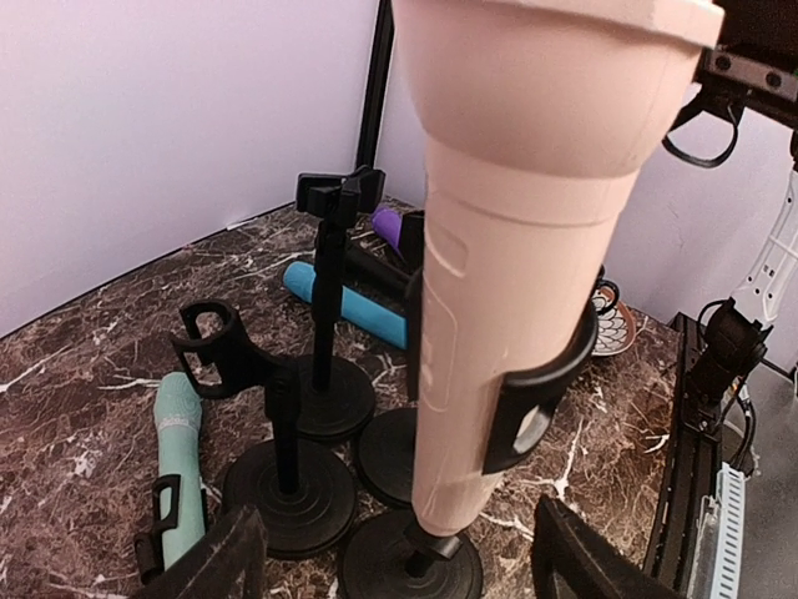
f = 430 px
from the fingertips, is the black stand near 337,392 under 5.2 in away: No.
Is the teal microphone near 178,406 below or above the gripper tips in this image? Above.
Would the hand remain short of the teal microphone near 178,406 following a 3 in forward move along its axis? Yes.
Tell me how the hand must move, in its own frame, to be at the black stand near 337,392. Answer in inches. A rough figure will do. left 2, down 6, forward 11
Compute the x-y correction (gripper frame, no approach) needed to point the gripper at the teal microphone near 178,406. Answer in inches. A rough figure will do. left 7, down 5
